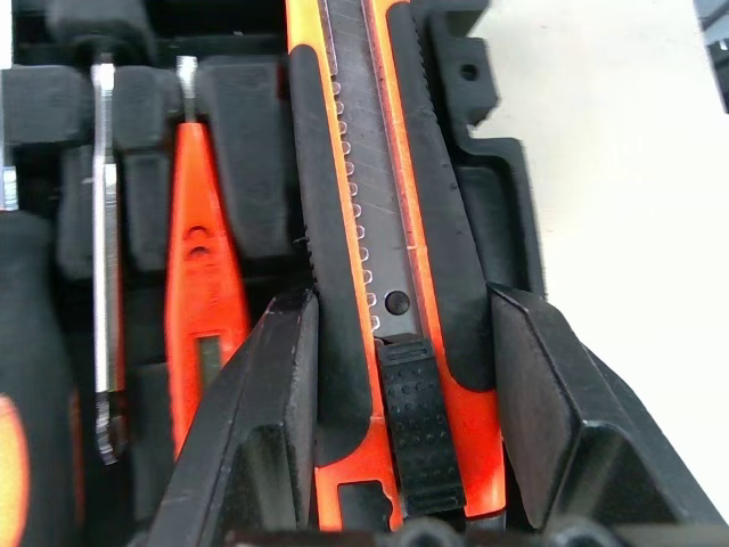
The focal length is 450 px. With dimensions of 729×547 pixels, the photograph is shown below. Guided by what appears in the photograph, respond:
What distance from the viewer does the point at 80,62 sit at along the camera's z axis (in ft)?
0.344

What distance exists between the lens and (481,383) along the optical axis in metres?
0.091

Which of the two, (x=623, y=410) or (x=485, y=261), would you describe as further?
(x=485, y=261)

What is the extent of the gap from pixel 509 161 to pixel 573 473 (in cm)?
6.8

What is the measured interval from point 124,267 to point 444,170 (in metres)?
0.074

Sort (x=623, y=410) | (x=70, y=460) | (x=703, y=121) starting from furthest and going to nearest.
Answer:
(x=703, y=121) → (x=70, y=460) → (x=623, y=410)

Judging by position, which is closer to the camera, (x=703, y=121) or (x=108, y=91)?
(x=108, y=91)

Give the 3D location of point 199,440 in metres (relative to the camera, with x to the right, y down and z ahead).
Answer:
(-0.022, 0.022, 0.060)

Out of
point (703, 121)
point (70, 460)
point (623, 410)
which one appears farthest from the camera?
point (703, 121)

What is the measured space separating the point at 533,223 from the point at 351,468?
66 millimetres

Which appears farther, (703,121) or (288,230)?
(703,121)

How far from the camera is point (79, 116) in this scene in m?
0.100

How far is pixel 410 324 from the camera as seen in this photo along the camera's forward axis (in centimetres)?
9.5

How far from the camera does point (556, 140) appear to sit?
0.136 meters

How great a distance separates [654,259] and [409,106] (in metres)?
0.089

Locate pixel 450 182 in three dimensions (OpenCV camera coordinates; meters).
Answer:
(0.020, -0.021, 0.103)

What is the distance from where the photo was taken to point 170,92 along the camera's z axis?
104 millimetres

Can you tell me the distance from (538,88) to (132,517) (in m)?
0.154

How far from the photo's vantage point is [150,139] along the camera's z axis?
101mm

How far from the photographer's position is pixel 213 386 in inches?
2.84

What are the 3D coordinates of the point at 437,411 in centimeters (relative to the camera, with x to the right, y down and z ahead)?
(1.5, 2.7, 8.9)

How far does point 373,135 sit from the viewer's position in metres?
0.105

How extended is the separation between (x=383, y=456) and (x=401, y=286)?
0.036m
